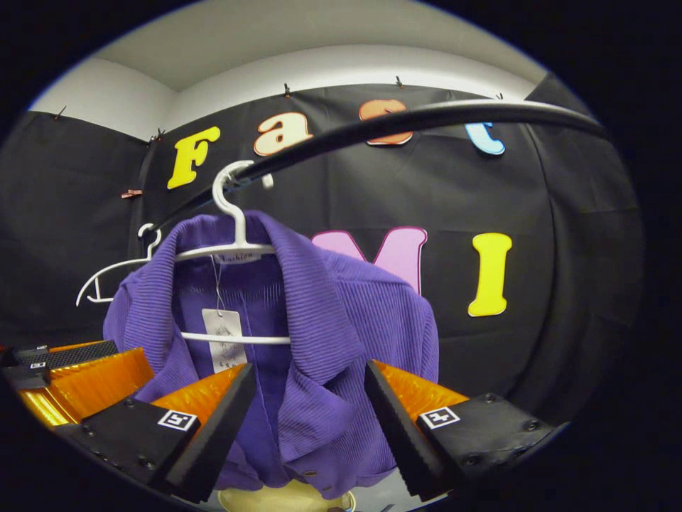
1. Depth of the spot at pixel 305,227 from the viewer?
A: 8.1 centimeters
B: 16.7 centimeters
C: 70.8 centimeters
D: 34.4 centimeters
C
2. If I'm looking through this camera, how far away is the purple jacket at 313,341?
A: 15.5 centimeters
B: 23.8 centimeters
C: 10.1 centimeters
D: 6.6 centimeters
A
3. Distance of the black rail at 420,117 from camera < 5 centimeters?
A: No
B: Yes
A
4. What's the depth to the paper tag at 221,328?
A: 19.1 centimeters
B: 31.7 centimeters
A
